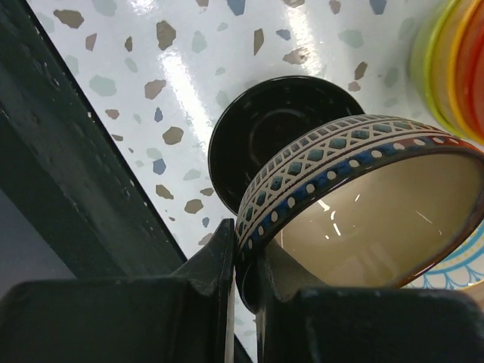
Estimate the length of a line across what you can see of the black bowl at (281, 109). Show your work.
Real size ~ 9.8 cm
Opposite edges: (210, 176), (329, 82)
Apparent size = sqrt((329 - 210)**2 + (176 - 82)**2) = 152 px
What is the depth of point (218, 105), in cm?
24.4
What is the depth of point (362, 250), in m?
0.172
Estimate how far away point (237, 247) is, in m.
0.107
